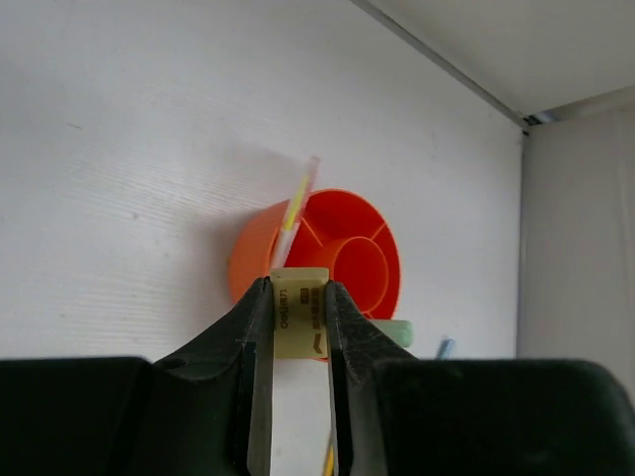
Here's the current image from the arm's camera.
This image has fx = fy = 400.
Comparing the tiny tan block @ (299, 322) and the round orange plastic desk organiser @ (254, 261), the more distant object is the round orange plastic desk organiser.
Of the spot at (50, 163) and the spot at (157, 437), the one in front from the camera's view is the spot at (157, 437).
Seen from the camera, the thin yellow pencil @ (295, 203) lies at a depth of 29.9 centimeters.
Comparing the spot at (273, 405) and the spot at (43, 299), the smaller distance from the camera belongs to the spot at (273, 405).
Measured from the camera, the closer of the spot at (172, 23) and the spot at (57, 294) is the spot at (57, 294).
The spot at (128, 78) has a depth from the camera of 33.9 centimeters.
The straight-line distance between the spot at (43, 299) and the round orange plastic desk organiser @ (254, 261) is 15.7 centimeters.
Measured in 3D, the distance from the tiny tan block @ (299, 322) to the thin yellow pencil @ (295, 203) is 17.0 centimeters.
